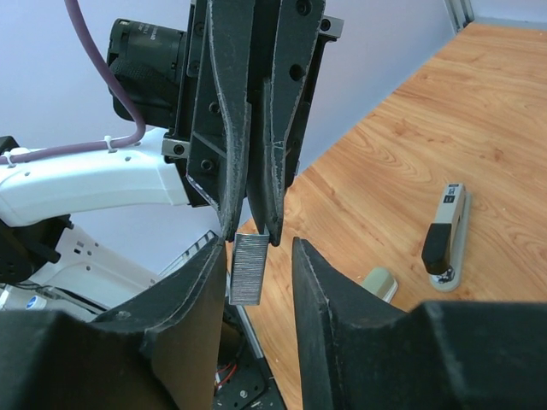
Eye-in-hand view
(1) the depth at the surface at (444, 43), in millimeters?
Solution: 827
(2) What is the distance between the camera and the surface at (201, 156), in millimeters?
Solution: 188
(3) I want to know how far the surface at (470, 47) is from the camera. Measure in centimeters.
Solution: 71.9
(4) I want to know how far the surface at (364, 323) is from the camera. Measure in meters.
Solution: 0.065
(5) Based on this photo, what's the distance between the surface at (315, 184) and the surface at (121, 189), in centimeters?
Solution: 47.1
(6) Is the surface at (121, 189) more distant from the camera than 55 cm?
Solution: No
